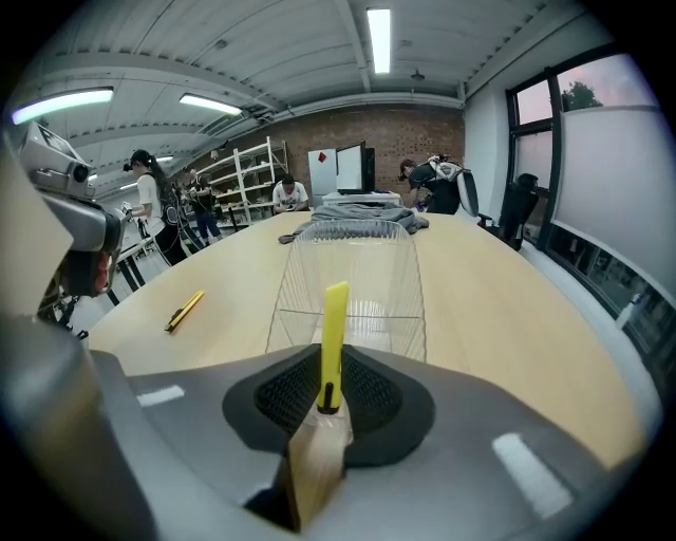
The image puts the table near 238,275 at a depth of 0.3 m.
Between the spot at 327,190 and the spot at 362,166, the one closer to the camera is the spot at 362,166.
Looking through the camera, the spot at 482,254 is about 0.3 m away.
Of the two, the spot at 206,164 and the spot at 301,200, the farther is the spot at 206,164.
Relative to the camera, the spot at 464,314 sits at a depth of 0.2 m.
